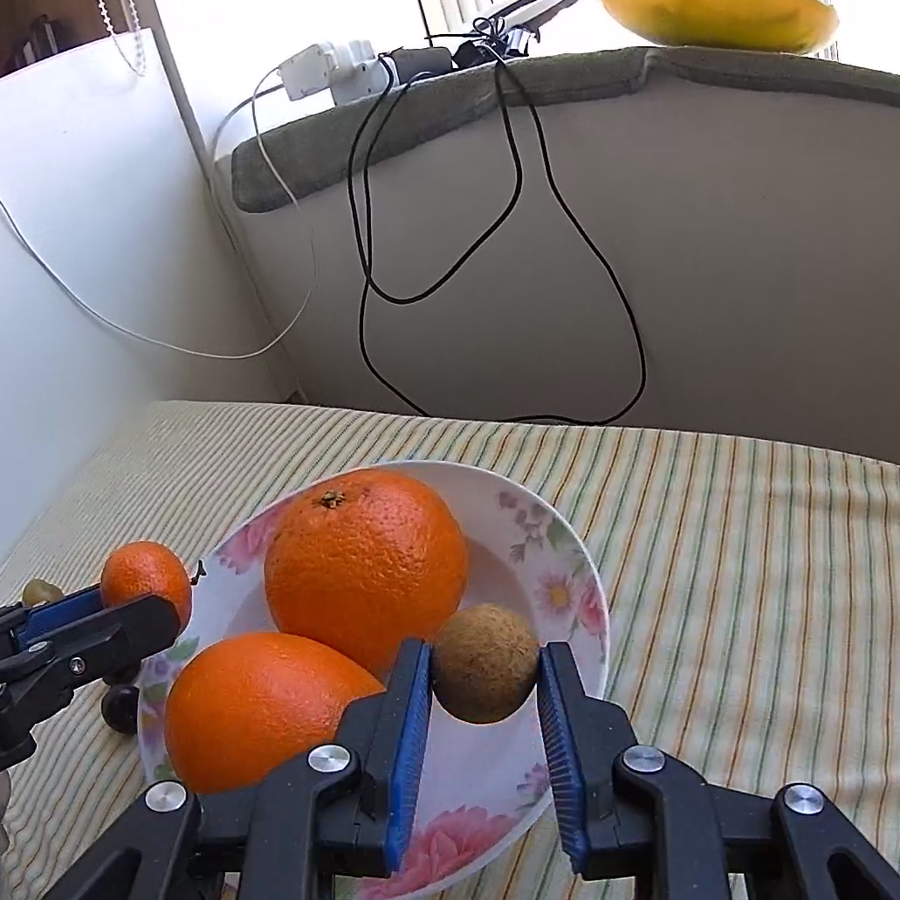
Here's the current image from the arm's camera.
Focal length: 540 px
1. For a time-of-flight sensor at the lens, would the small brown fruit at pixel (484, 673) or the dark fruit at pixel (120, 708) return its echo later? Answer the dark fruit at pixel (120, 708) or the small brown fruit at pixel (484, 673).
the dark fruit
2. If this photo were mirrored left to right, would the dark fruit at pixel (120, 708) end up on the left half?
no
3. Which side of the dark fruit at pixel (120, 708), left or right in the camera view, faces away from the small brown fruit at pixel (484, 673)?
left
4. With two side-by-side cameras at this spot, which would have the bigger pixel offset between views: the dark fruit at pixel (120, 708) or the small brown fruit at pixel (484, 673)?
the small brown fruit
